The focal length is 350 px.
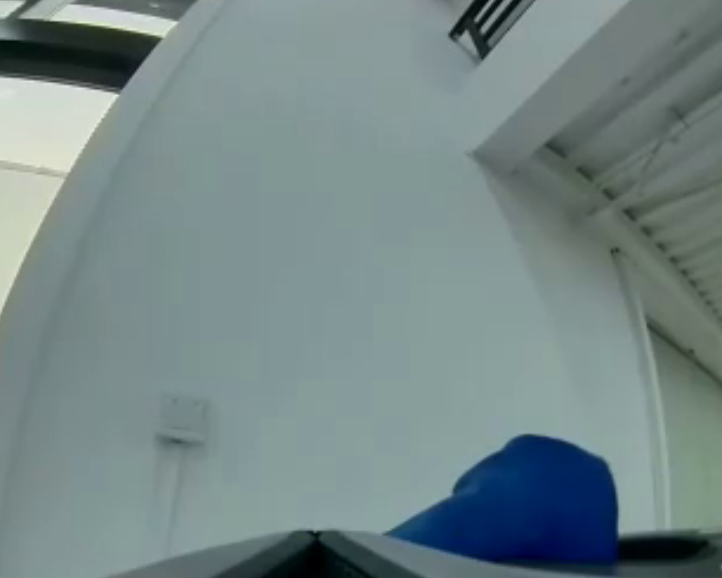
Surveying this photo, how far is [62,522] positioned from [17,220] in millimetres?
934

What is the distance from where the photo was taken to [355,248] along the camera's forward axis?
88.3 cm

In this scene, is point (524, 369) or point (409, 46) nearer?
point (524, 369)

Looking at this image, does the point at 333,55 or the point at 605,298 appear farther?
the point at 605,298

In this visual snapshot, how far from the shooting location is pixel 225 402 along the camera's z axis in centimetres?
57.7

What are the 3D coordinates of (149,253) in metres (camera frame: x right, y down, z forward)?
(-0.410, -0.081, 0.628)

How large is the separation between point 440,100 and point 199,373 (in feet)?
4.89

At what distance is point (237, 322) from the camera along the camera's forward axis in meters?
0.66

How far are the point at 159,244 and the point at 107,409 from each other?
0.34m

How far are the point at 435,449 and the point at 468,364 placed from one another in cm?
25.3

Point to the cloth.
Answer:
(522, 501)

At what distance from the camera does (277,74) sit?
3.499ft

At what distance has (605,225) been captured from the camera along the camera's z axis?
5.644ft

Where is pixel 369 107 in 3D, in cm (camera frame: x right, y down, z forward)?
(3.9, -63.1, 120.4)

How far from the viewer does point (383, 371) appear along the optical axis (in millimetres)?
767

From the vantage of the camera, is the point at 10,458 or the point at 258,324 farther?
the point at 258,324

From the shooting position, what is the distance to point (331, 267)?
82.2 cm

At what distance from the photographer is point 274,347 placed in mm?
670
